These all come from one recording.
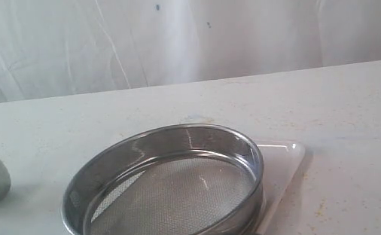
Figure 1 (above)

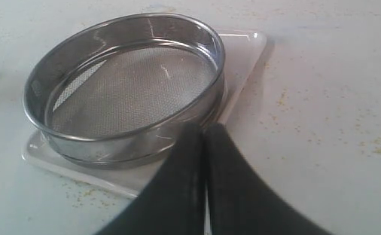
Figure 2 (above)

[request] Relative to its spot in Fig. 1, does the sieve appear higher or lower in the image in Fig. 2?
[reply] Higher
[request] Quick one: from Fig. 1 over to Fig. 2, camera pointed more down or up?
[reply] Down
